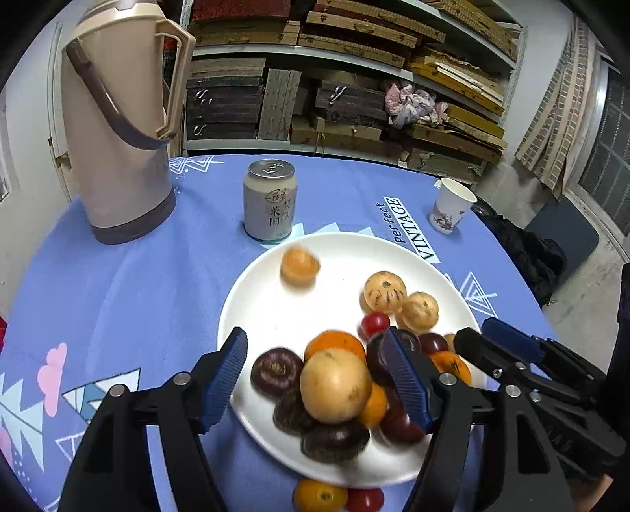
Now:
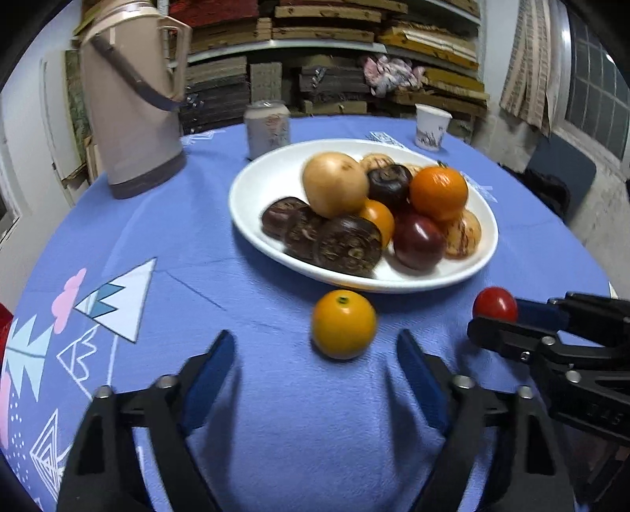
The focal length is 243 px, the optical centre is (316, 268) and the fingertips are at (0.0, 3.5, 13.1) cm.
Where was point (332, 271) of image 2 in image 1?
[317, 462]
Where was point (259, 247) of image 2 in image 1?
[244, 423]
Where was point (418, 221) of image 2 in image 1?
[408, 412]
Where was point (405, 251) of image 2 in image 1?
[388, 435]
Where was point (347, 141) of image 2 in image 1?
[357, 235]
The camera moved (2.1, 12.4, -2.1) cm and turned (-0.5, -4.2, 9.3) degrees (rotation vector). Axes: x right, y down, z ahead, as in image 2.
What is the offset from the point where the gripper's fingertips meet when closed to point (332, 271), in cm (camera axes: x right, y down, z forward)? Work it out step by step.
Match in image 1: (317, 462)
Lens distortion: too large to triangulate
Depth by eye ≈ 13.3 cm
Right of the camera = (x − centre x) × depth ÷ focal length = (332 − 316) × 13.3 ÷ 243 = 0.9 cm
Down from the camera = (y − centre y) × depth ÷ focal length = (271 − 268) × 13.3 ÷ 243 = 0.2 cm
Offset = (right, down, depth) − fingertips = (0.9, 0.2, 13.3) − (0.0, 3.5, 13.1) = (0.9, -3.3, 0.2) cm
Between the fingers? no
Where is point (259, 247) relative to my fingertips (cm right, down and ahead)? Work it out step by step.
Match in image 1: (244, 423)
Lens distortion: too large to triangulate
Depth by eye ≈ 15.0 cm
Right of the camera = (x − centre x) × depth ÷ focal length = (259 − 316) × 15.0 ÷ 243 = -3.5 cm
Down from the camera = (y − centre y) × depth ÷ focal length = (247 − 268) × 15.0 ÷ 243 = -1.3 cm
Offset = (right, down, depth) − fingertips = (-3.5, -1.3, 15.0) − (0.0, 3.5, 13.1) = (-3.5, -4.8, 1.9) cm
Between the fingers? no
